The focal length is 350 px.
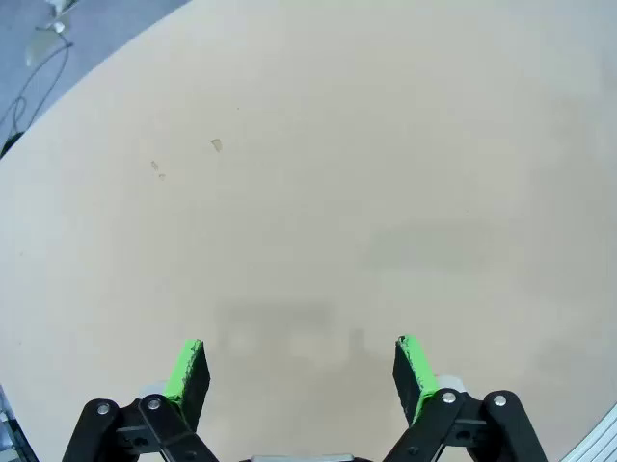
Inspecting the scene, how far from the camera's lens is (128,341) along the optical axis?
24.8 centimetres

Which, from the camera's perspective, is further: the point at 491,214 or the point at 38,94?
the point at 38,94

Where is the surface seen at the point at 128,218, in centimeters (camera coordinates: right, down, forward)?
(-14.2, -1.7, 26.3)

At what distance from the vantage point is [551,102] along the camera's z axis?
10.26 inches

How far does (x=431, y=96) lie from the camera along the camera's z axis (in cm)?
26.6

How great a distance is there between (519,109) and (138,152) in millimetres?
342

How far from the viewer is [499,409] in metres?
0.082

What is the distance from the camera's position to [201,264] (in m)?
0.253

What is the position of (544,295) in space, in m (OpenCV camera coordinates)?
(0.196, 0.047, 0.233)

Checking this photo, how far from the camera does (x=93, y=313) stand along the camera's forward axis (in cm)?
25.3

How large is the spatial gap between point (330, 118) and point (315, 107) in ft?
0.051

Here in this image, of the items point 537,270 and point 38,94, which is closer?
point 537,270

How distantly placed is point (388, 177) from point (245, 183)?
0.108m

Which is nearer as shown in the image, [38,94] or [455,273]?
[455,273]

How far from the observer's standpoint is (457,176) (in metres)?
0.254

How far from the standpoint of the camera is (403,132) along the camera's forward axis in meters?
0.262

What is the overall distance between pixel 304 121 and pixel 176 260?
0.481ft

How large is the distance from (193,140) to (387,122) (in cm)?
15.8

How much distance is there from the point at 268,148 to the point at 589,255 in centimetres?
29.6

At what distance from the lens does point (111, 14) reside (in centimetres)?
133.8

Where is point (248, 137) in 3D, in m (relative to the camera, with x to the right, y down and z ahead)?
(-0.042, -0.080, 0.267)
